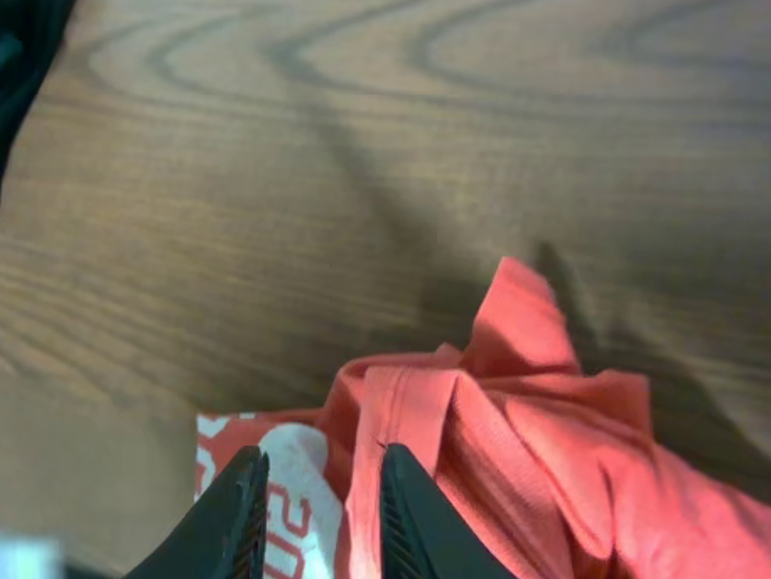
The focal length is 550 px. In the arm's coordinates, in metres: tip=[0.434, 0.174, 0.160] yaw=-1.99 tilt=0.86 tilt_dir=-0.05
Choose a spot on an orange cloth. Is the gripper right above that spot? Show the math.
Orange cloth: at (593, 512)
Spot straight below the gripper: (471, 492)
Gap right in the image ≈ 0.047 m
Gap up in the image ≈ -0.007 m
Image right, in the arm's axes = (cos(yaw), sin(yaw)) = (cos(-1.99), sin(-1.99)) = (-0.407, -0.913)
Image up, in the arm's axes = (-sin(yaw), cos(yaw)) = (0.913, -0.407)
Move = gap right × image right + gap up × image up = 0.047 × (-0.407, -0.913) + (-0.007) × (0.913, -0.407) = (-0.026, -0.040) m
Target = tip + move = (0.434, 0.174) + (-0.026, -0.040) = (0.408, 0.134) m
Length of the move = √((-0.026)² + (-0.040)²) = 0.048 m
Lined up (within 0.02 m)? 0.048 ≥ 0.02, so no
